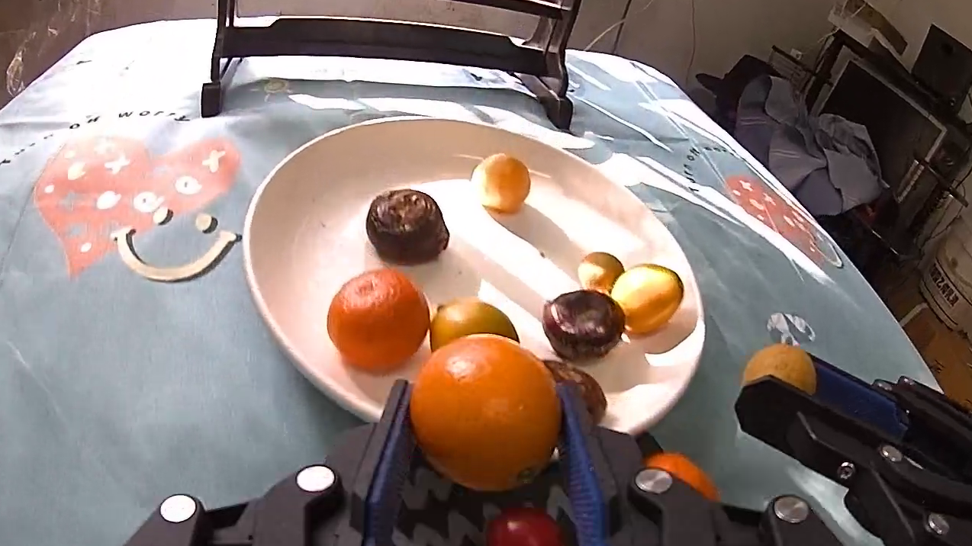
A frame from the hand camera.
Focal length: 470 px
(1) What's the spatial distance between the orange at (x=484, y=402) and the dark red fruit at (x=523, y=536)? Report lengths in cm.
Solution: 8.8 cm.
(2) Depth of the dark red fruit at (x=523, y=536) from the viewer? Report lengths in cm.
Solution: 15.2 cm.
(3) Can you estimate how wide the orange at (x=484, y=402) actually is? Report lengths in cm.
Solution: 3.5 cm.
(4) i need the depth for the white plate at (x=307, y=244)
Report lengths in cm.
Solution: 24.4 cm.
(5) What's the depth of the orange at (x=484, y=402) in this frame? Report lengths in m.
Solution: 0.099 m.
